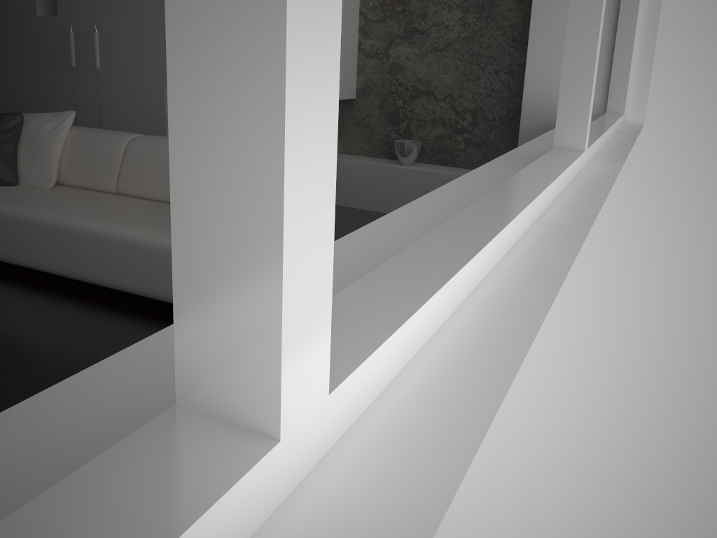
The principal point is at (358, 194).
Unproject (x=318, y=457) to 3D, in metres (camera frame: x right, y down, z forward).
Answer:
(-0.04, 0.24, 0.57)

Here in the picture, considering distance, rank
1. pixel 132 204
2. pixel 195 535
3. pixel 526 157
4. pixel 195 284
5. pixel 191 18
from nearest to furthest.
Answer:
pixel 195 535 → pixel 191 18 → pixel 195 284 → pixel 526 157 → pixel 132 204

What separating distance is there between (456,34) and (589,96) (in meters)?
2.71

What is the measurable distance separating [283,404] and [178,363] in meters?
0.11

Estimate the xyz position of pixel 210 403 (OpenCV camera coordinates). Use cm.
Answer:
(-13, 18, 53)

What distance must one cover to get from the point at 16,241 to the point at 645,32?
3881mm

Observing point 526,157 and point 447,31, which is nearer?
point 526,157

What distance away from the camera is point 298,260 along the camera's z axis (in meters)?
0.48

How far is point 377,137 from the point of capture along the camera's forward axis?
17.0ft

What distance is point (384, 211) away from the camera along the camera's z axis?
4.96m

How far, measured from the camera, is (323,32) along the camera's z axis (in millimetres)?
470

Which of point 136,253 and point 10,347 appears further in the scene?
point 136,253

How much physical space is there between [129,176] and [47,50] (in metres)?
3.63

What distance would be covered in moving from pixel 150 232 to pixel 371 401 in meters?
2.43

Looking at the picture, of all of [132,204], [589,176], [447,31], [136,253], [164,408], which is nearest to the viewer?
[164,408]

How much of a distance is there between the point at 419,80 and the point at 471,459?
4.51m

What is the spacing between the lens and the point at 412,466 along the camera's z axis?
1.86 ft

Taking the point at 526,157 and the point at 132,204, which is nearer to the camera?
the point at 526,157

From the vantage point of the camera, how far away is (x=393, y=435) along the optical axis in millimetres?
611

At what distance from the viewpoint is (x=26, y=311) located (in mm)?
2884

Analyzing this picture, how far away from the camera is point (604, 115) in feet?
12.5

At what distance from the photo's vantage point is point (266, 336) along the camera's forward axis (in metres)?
0.48

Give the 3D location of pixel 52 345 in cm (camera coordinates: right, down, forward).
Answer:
(-128, 63, 258)
